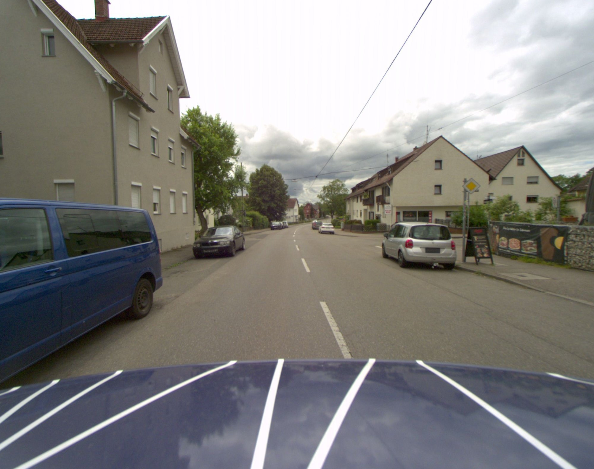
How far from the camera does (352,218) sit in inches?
2332

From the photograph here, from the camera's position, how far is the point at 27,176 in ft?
31.1

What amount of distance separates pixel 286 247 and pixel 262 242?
4313mm

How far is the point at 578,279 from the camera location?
7.98m

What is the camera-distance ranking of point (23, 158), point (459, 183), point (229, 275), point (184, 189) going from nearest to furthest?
1. point (229, 275)
2. point (23, 158)
3. point (184, 189)
4. point (459, 183)

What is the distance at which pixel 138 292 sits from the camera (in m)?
4.42

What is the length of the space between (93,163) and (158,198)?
4137mm

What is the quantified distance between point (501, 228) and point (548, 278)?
3951 mm

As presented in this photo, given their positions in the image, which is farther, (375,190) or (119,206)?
(375,190)

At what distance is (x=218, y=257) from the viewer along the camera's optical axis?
1342 cm

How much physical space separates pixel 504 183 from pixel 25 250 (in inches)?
2000

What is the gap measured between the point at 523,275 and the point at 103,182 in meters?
14.4

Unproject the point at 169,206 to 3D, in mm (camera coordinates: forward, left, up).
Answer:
(14742, 7244, 1596)

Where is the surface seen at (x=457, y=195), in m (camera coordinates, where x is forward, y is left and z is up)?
(30.76, -17.54, 4.32)

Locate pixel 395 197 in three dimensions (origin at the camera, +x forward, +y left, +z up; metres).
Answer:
(31.09, -11.01, 4.24)

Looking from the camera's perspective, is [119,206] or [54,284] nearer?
[54,284]

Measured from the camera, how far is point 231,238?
12.7 meters

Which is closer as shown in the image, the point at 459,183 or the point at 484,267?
the point at 484,267

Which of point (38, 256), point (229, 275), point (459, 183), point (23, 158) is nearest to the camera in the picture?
point (38, 256)

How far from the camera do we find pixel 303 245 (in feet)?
61.0

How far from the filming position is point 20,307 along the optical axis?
2.38 m

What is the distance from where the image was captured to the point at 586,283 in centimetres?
747

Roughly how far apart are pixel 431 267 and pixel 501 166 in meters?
43.3
